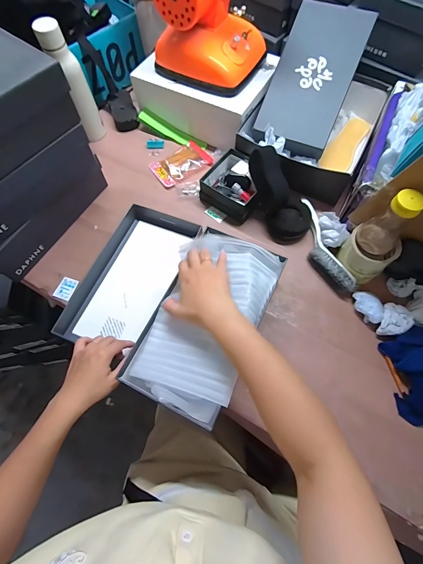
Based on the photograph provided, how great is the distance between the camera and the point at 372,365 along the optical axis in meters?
0.483

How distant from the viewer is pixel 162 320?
452 millimetres

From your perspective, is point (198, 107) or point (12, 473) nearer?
point (12, 473)

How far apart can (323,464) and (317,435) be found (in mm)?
25

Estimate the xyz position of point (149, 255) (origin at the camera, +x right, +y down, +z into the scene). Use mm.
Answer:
(-133, -56, 608)

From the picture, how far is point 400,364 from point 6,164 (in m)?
0.707

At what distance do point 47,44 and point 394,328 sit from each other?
0.841 meters

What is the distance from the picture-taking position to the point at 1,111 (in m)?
0.381

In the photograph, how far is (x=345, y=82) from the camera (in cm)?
58.3

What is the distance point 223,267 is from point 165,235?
0.239 meters

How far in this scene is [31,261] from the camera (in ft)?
1.894

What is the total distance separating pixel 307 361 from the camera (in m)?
0.502

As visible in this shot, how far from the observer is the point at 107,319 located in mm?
535

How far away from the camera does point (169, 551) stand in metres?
0.257

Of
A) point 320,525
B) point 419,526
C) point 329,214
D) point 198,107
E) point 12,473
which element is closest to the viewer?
point 320,525

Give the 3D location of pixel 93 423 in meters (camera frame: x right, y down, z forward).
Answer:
(-0.443, 0.530, 1.061)

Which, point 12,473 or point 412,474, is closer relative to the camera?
point 12,473

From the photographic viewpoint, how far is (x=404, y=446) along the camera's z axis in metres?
0.447

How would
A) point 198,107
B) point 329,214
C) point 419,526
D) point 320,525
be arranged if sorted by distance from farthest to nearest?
point 198,107, point 329,214, point 419,526, point 320,525

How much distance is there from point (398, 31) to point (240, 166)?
1.422ft

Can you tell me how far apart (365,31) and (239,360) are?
0.697m

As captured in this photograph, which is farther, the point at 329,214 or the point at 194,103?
the point at 194,103

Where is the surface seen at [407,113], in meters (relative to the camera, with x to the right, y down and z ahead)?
(0.367, -0.316, 0.529)
